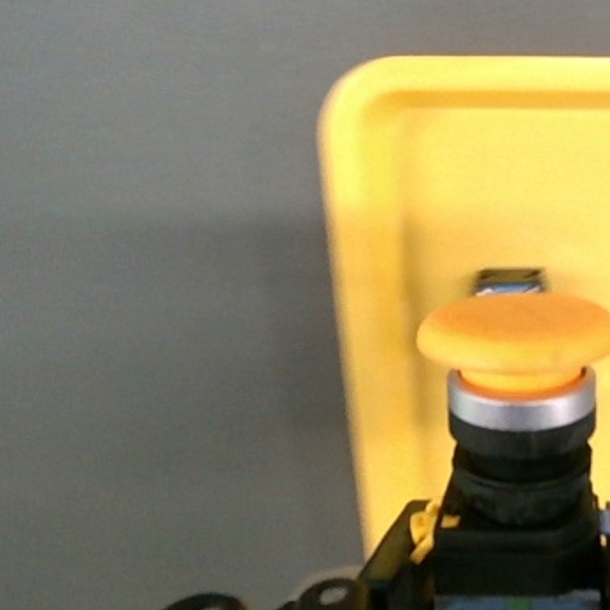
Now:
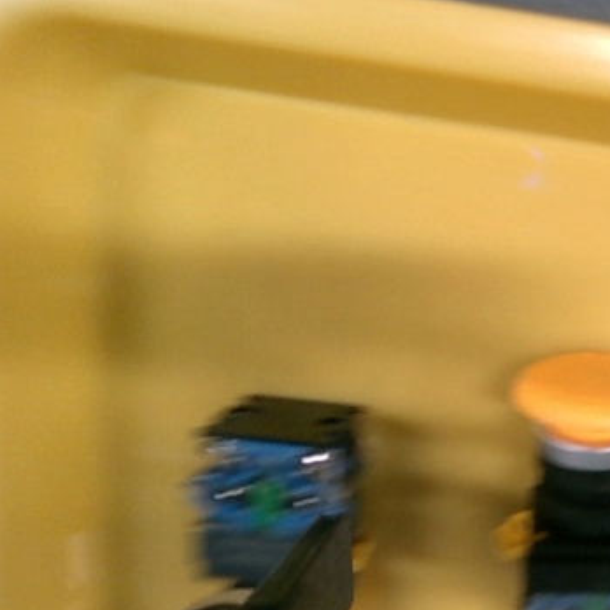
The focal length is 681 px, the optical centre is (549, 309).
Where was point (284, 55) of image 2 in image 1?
[489, 92]
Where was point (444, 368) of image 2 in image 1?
[578, 243]
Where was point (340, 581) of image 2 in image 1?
on the gripper
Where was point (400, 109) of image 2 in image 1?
[542, 107]
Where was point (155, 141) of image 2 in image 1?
[414, 141]
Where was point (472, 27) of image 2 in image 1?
[582, 66]
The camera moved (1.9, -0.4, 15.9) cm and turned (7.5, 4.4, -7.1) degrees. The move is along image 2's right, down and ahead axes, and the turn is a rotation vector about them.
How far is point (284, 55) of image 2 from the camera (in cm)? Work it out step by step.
Match in image 1: (489, 92)
Lens distortion: small
With the camera's turn undone = (489, 92) rotated by (-7.5, -4.4, 7.1) degrees = (460, 177)
Parallax in x = 460 - 284 = 176 px
Pixels from centre = 460 - 549 = -89 px
Depth = (focal length * move right - pixels from centre * move ahead) / parallax = (681 * 1.9 - (-89) * 15.9) / 176 = (1293.9 - (-1415.1)) / 176 = 2709 / 176 = 15.4 cm
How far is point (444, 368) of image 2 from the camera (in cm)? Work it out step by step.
Match in image 1: (578, 243)
Lens distortion: small
With the camera's turn undone = (578, 243) rotated by (-7.5, -4.4, 7.1) degrees = (528, 333)
Parallax in x = 528 - 444 = 84 px
Pixels from centre = 528 - 549 = -21 px
Depth = (focal length * move right - pixels from centre * move ahead) / parallax = (681 * 1.9 - (-21) * 15.9) / 84 = (1293.9 - (-333.9)) / 84 = 1627.8 / 84 = 19.4 cm
